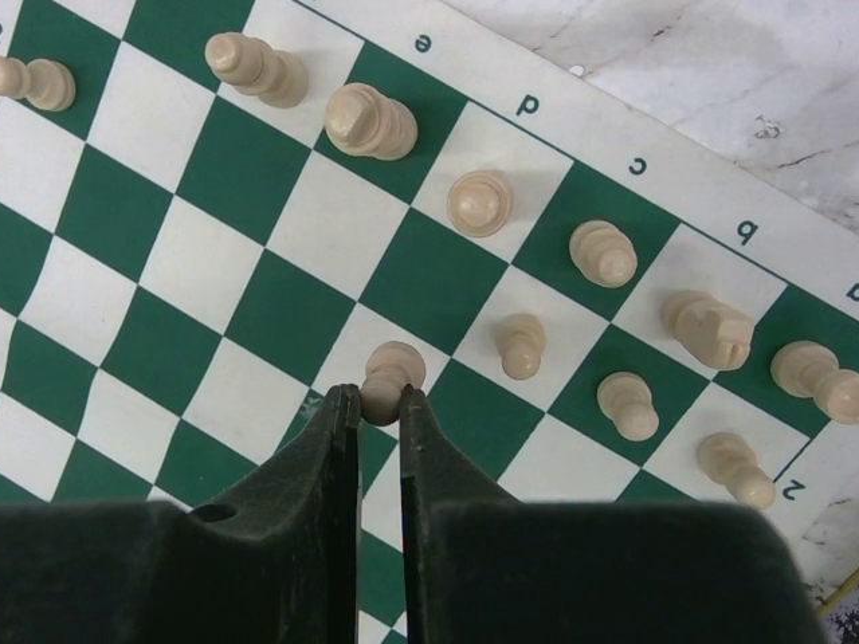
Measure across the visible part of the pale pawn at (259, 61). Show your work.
True span ~ 1.5 cm
Endpoints: (244, 94), (268, 44)
Span in pixels = sqrt((268 - 244)**2 + (94 - 44)**2) = 55 px
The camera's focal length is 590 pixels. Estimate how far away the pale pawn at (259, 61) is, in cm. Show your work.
Distance = focal length * true span / span in pixels = 590 * 1.5 / 55 = 16.1 cm
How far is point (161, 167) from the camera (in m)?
0.200
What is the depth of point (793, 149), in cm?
16.6
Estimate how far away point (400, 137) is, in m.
0.166
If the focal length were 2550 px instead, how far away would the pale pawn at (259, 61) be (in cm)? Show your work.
Distance = focal length * true span / span in pixels = 2550 * 1.5 / 55 = 69.5 cm
